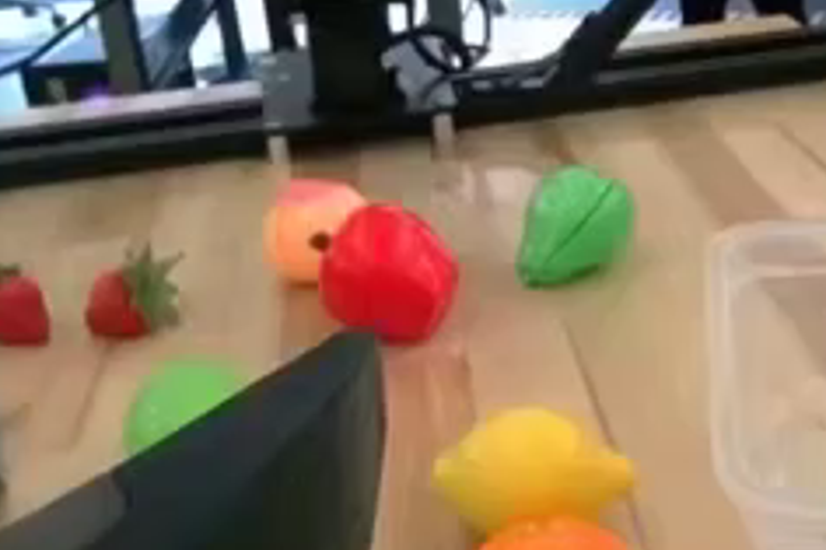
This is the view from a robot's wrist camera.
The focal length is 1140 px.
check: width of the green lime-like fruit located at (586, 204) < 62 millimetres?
Yes.
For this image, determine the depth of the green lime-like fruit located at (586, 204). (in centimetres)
52.8 centimetres.
